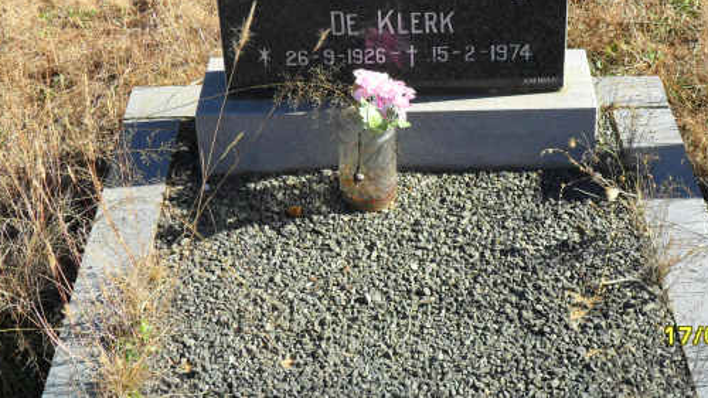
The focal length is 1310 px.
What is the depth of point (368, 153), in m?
2.249
